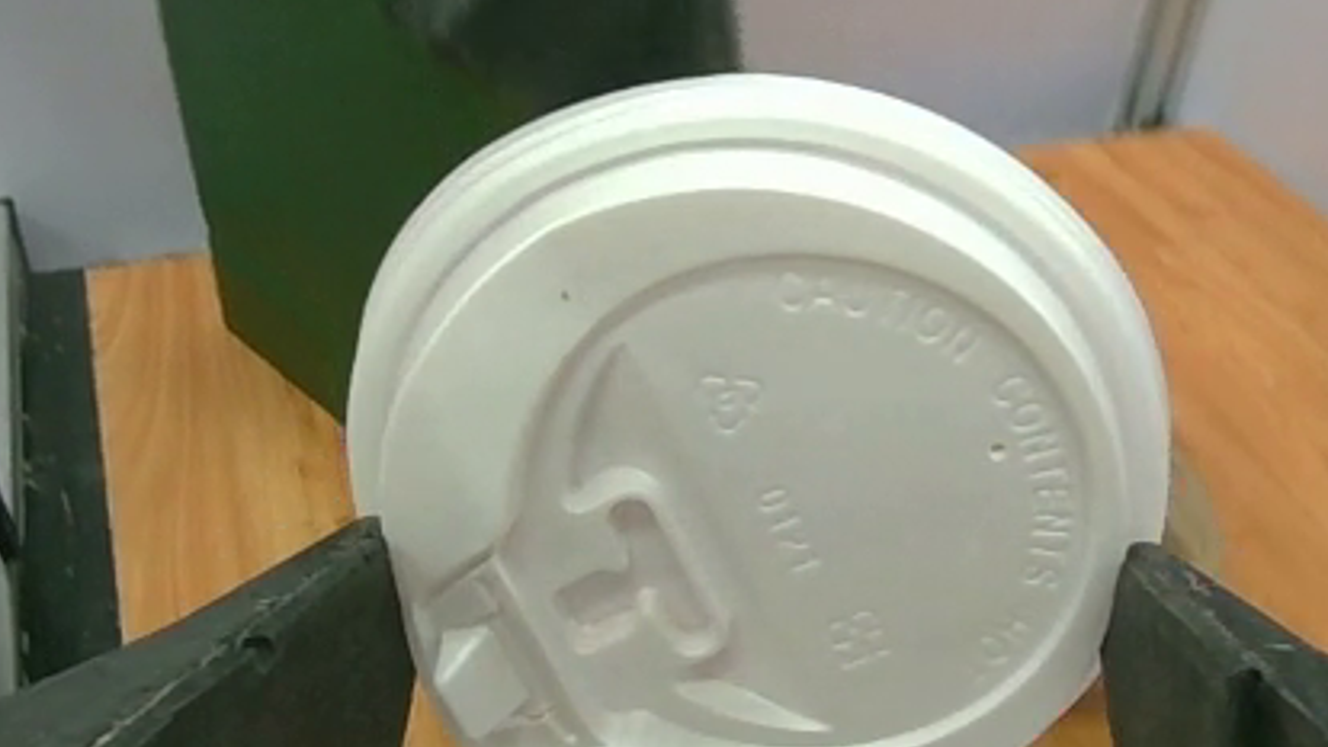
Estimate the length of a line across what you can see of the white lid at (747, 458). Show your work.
Actual size ≈ 7.9 cm
Opposite edges: (399, 575), (1147, 326)
Size in the image = √((1147 − 399)² + (575 − 326)²) = 788 px
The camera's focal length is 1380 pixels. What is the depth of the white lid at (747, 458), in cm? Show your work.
Distance from the camera = focal length × actual size ÷ size in the image = 1380 × 7.9 ÷ 788 = 13.8 cm
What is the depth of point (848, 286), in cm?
12.9
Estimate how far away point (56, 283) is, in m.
0.675
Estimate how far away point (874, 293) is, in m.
0.129
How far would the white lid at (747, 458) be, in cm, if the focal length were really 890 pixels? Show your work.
Distance from the camera = focal length × actual size ÷ size in the image = 890 × 7.9 ÷ 788 = 8.9 cm
